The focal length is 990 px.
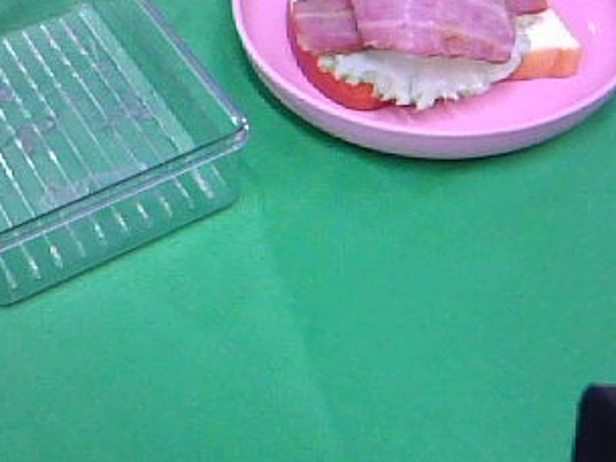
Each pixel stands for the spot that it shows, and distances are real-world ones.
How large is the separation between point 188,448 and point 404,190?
16.2cm

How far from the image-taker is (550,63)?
50.7 cm

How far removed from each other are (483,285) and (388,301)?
0.042m

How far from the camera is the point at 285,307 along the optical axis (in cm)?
42.8

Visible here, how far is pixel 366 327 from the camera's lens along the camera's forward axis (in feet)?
1.387

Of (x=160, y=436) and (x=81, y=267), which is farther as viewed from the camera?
(x=81, y=267)

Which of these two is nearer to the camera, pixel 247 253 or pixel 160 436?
pixel 160 436

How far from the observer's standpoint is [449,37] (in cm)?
47.0

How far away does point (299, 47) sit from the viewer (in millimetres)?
502

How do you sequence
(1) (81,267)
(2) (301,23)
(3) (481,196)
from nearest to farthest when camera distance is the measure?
(1) (81,267) < (3) (481,196) < (2) (301,23)

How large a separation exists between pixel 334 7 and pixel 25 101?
0.166 m

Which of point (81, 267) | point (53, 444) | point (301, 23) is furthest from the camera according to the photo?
point (301, 23)

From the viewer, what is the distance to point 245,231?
45.4 cm

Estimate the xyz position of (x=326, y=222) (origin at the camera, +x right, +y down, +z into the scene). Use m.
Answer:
(0.008, -0.004, 0.457)

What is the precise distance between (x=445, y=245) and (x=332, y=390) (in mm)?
91

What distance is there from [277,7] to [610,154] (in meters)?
0.191

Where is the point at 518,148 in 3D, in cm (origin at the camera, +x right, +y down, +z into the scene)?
(9.9, -3.9, 47.7)

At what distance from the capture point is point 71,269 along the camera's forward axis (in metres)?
0.434

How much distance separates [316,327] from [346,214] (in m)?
0.063

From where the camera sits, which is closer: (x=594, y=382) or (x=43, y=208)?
(x=594, y=382)

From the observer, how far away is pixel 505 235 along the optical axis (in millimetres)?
454

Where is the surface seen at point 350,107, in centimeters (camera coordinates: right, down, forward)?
(2.1, -6.1, 49.4)

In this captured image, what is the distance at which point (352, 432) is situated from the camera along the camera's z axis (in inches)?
15.45
